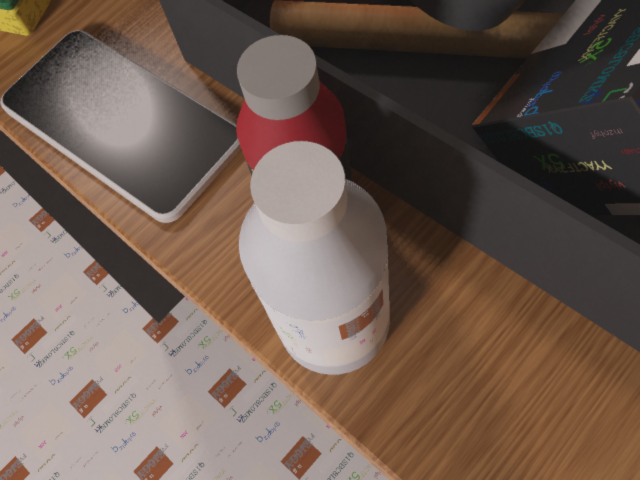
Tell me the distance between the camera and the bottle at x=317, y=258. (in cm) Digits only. 23.0
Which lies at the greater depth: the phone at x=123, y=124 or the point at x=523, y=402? phone at x=123, y=124
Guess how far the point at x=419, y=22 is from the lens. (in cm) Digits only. 37.9
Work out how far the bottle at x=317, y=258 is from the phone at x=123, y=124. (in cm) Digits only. 21.1
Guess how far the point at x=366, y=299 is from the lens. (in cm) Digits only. 25.6
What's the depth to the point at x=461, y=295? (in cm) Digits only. 33.9
